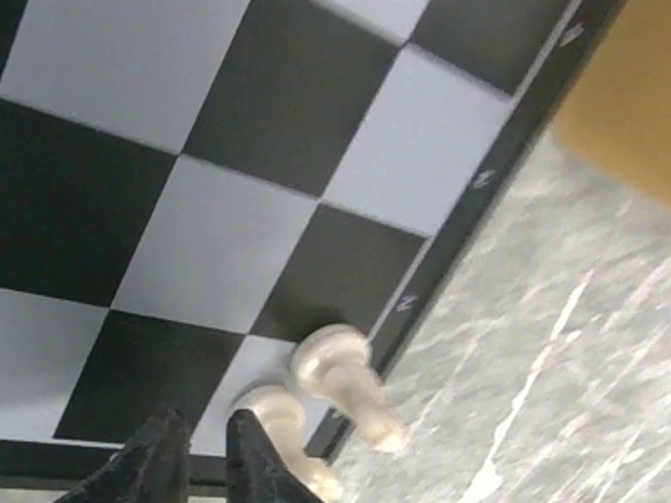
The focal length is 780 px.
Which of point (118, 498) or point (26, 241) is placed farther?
point (26, 241)

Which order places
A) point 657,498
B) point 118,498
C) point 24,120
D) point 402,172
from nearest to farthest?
point 118,498, point 24,120, point 402,172, point 657,498

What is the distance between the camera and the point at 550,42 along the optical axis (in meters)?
0.161

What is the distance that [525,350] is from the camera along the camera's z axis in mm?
242

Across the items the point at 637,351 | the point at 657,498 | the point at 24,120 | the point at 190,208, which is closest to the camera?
the point at 24,120

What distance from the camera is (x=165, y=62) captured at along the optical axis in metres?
0.122

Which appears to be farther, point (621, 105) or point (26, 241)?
point (621, 105)

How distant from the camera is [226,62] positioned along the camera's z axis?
0.128 meters

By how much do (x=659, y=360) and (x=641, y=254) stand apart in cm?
6.0

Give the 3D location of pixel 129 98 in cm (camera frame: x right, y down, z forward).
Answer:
(-3.2, -2.4, 12.2)

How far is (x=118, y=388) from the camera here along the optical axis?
14.9 cm

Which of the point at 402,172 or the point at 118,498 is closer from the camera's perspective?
the point at 118,498

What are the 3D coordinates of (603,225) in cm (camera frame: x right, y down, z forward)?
(7.3, -0.7, 22.9)

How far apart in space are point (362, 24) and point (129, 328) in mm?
68

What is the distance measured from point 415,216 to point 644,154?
0.052 m

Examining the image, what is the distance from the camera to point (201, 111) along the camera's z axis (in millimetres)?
129

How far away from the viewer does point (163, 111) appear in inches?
4.96

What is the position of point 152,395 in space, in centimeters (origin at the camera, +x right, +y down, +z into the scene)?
(-3.7, 2.9, 15.5)

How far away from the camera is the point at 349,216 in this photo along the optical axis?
15.8cm

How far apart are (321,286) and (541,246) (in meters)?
0.082

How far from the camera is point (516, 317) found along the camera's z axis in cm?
23.1

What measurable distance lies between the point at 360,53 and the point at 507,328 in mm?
116

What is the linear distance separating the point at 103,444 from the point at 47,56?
0.265 ft
